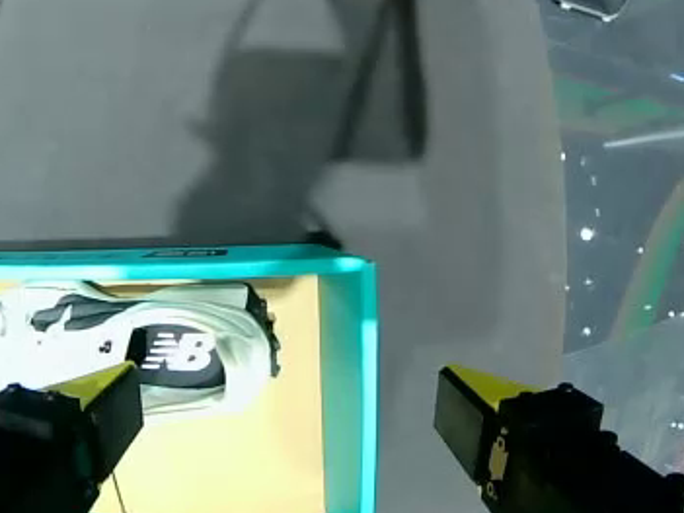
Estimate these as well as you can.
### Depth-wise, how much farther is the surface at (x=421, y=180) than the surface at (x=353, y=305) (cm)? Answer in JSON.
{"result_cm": 13.0}

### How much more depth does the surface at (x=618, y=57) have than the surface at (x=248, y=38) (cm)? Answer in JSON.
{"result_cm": 104.4}

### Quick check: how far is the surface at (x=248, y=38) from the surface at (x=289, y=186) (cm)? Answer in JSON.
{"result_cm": 14.3}

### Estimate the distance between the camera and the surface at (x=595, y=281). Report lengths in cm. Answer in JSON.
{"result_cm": 138.2}

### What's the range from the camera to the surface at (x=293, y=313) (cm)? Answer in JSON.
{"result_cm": 35.6}

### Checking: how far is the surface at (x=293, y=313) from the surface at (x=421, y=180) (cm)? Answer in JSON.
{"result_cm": 16.8}

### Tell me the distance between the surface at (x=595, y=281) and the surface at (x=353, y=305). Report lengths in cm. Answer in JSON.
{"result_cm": 149.9}

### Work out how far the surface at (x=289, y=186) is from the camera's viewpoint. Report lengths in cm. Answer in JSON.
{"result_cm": 35.0}

